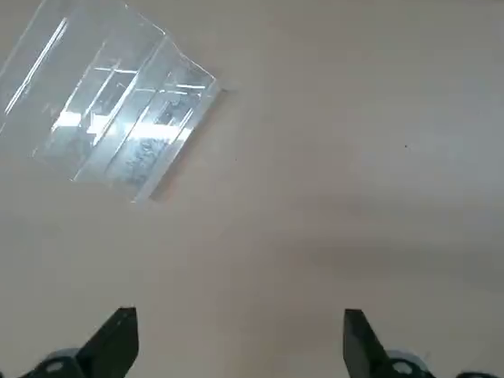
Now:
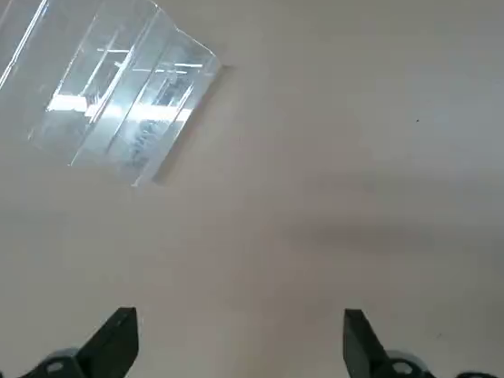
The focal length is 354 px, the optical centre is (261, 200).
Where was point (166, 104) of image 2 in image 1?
[167, 123]
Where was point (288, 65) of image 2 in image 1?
[285, 90]
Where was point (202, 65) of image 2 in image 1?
[205, 87]
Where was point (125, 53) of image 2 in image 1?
[132, 74]
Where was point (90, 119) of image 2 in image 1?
[95, 137]
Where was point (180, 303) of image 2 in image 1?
[174, 318]
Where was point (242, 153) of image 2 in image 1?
[239, 172]
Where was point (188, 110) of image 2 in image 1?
[188, 130]
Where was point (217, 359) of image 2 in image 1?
[209, 375]
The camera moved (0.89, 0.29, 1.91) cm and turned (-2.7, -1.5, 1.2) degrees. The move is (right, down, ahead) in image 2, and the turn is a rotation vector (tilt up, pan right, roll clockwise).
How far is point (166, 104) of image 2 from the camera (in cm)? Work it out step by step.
In image 1: (167, 123)
Lens distortion: small
Without the rotation = (167, 123) rotated by (2.7, 1.5, -1.2) degrees = (174, 108)
Disparity in x = 174 - 166 = 8 px, too small to triangulate
Depth by eye: about 58.0 cm
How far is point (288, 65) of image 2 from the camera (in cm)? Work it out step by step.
In image 1: (285, 90)
Lens distortion: small
Without the rotation = (285, 90) rotated by (2.7, 1.5, -1.2) degrees = (292, 71)
Disparity in y = 71 - 65 = 6 px, too small to triangulate
Depth by eye: about 58.3 cm
